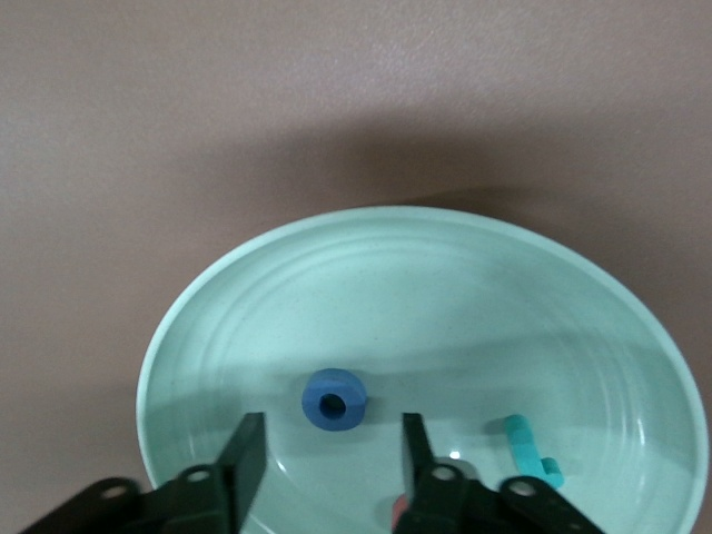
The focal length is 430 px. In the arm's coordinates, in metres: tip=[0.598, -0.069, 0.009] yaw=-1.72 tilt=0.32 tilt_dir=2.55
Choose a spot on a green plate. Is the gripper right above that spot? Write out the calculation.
Green plate: pixel (445, 300)
Where the gripper would land: (334, 427)
Error right in the image ≈ 0.040 m
Error up in the image ≈ 0.051 m
Image right, in the arm's axes = (cos(yaw), sin(yaw)) = (cos(-1.72), sin(-1.72)) = (-0.149, -0.989)
Image up, in the arm's axes = (-sin(yaw), cos(yaw)) = (0.989, -0.149)
Move = error right × image right + error up × image up = 0.040 × (-0.149, -0.989) + 0.051 × (0.989, -0.149) = (0.044, -0.047) m
New position = tip + move = (0.598, -0.069) + (0.044, -0.047) = (0.642, -0.116) m
Length of the move = √(0.044² + (-0.047)²) = 0.064 m
Lined up (within 0.02 m)? 0.064 ≥ 0.02, so no
